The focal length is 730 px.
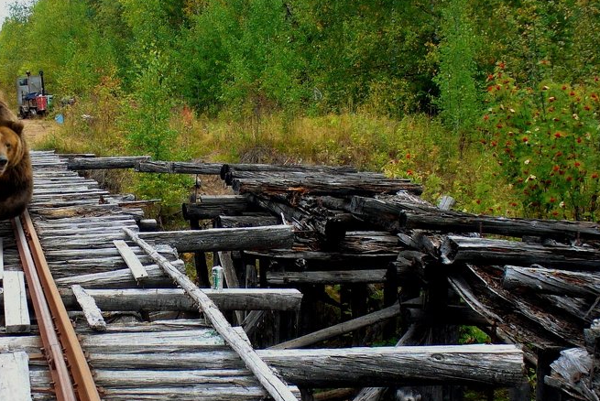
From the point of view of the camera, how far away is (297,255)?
803cm

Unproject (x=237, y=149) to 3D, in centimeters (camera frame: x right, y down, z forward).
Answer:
(-146, -117, 1713)

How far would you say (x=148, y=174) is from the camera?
15.7 m

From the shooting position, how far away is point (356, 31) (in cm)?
2017

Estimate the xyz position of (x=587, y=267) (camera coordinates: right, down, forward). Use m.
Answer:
(2.05, 0.50, 5.58)

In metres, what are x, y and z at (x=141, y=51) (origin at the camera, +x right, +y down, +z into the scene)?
(-4.69, -4.39, 21.74)

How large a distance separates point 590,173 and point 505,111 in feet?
4.40

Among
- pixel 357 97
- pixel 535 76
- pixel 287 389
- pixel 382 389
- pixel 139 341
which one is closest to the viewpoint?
pixel 287 389

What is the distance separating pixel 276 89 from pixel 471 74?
4.86 metres

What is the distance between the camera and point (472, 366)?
4.08 metres

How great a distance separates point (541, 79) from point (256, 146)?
6.76 metres

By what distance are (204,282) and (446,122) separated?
6.73 m

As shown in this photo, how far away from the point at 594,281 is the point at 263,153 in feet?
39.9

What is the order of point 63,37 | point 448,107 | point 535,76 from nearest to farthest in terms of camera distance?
point 535,76 → point 448,107 → point 63,37

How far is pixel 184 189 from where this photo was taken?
16189mm

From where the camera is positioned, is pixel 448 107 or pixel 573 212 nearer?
pixel 573 212

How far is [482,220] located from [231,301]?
8.29 feet

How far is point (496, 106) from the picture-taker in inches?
412

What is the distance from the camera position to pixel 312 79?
2074cm

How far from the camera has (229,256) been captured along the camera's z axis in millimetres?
10288

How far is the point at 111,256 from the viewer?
6749mm

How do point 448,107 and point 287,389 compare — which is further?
point 448,107

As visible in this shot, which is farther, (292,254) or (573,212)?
(573,212)
